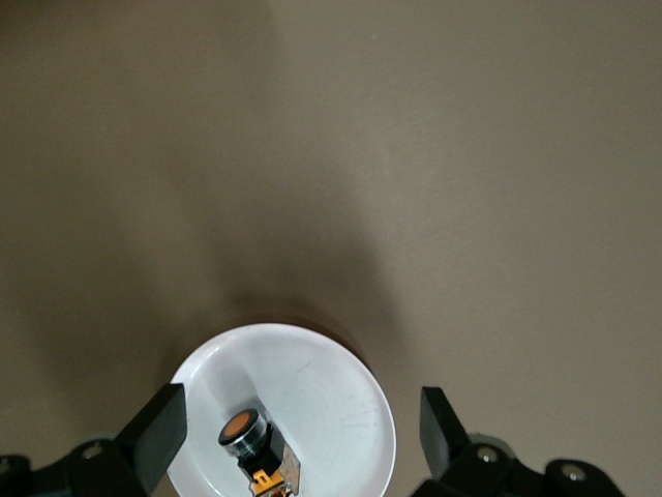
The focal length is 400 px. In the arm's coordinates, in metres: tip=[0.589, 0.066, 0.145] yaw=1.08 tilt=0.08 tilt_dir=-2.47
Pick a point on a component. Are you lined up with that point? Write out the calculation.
Component: pixel (251, 439)
Where the gripper would land: (332, 310)
Offset right in the image ~ -0.057 m
Offset up in the image ~ -0.087 m
Image right, in the arm's axes = (cos(yaw), sin(yaw)) = (cos(1.08), sin(1.08)) = (0.471, 0.882)
Image up, in the arm's axes = (-sin(yaw), cos(yaw)) = (-0.882, 0.471)
Move = offset right * image right + offset up * image up = -0.057 * (0.471, 0.882) + (-0.087) * (-0.882, 0.471) = (0.050, -0.091) m
Target = tip + move = (0.589, 0.066) + (0.050, -0.091) = (0.639, -0.025) m
Distance to move = sqrt(0.050**2 + (-0.091)**2) = 0.104 m
Lined up (within 0.02 m)? 0.104 >= 0.02, so no
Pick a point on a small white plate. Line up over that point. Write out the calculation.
Small white plate: pixel (327, 404)
Where the gripper would land: (332, 310)
Offset right in the image ~ -0.004 m
Offset up in the image ~ -0.077 m
Image right, in the arm's axes = (cos(yaw), sin(yaw)) = (cos(1.08), sin(1.08)) = (0.471, 0.882)
Image up, in the arm's axes = (-sin(yaw), cos(yaw)) = (-0.882, 0.471)
Move = offset right * image right + offset up * image up = -0.004 * (0.471, 0.882) + (-0.077) * (-0.882, 0.471) = (0.066, -0.040) m
Target = tip + move = (0.589, 0.066) + (0.066, -0.040) = (0.655, 0.026) m
Distance to move = sqrt(0.066**2 + (-0.040)**2) = 0.077 m
Lined up before the move (within 0.02 m)? 0.077 >= 0.02, so no
